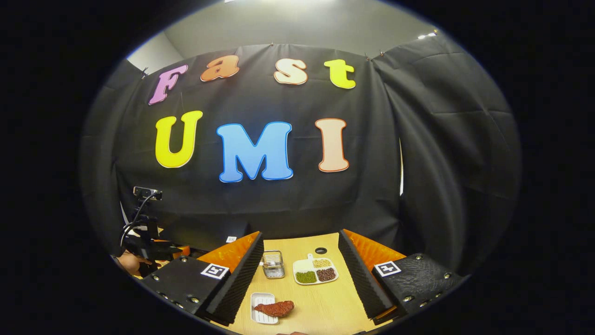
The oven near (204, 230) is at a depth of 43.5 centimeters.
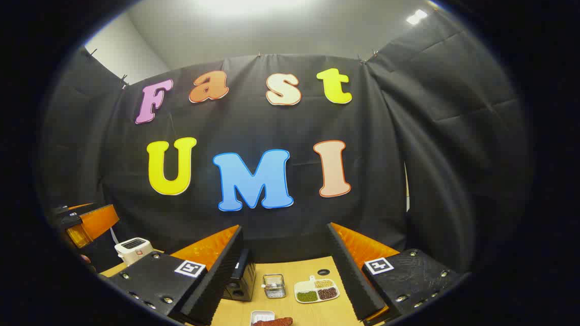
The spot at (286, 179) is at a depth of 72.6 centimeters.
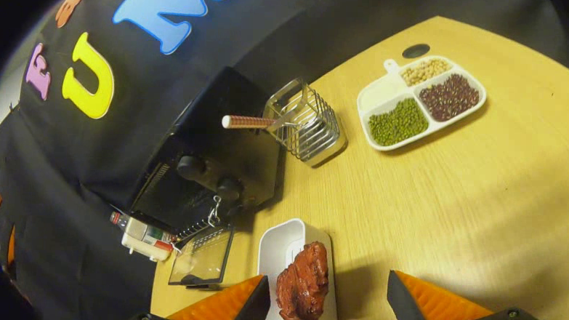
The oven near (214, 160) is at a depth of 29.7 centimeters.
